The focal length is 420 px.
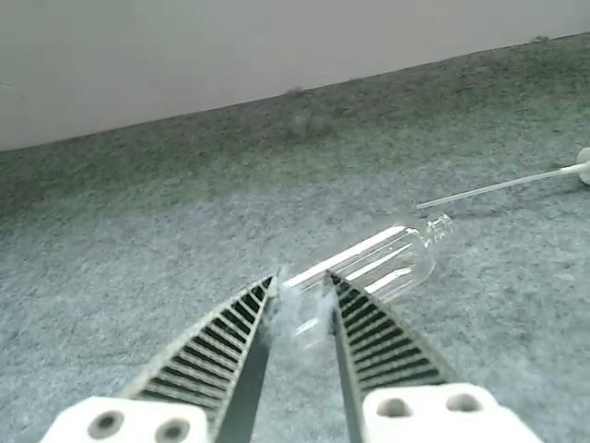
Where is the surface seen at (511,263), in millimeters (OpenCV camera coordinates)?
(124, 24, 240)

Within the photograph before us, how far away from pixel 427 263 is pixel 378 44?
27.4 centimetres

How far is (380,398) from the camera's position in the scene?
0.257 ft

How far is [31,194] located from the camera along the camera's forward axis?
0.42m

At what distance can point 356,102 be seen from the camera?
0.41 m

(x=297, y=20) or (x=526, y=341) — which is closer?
(x=526, y=341)

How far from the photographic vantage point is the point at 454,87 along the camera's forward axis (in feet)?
1.28

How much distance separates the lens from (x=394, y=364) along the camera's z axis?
0.301 feet

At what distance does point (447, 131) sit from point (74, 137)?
1.364 ft

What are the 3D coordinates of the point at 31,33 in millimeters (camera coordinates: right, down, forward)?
(-264, -188, 416)

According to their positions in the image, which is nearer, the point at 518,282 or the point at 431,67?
the point at 518,282

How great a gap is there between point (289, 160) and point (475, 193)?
0.510ft

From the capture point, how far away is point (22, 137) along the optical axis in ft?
1.62

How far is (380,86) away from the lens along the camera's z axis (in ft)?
1.38

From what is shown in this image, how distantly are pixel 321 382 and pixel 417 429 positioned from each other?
15.0 cm

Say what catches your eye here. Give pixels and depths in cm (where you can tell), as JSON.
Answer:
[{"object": "clear bottle", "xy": [391, 263]}, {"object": "carpet", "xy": [138, 240], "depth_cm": 33.1}]

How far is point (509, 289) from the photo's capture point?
0.23 m

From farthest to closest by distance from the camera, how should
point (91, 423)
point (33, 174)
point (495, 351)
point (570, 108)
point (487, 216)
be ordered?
point (33, 174), point (570, 108), point (487, 216), point (495, 351), point (91, 423)
